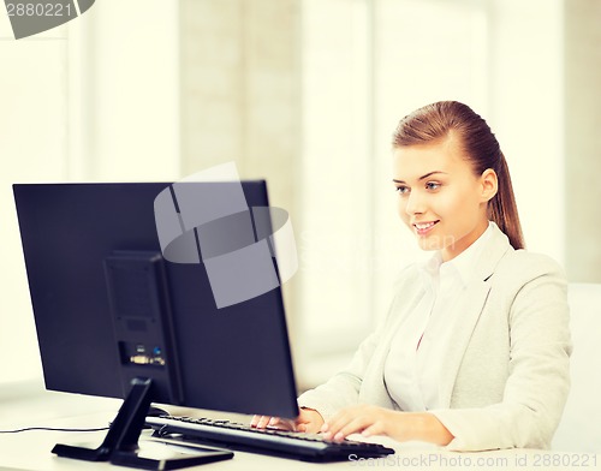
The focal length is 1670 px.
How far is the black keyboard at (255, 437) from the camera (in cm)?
244.3
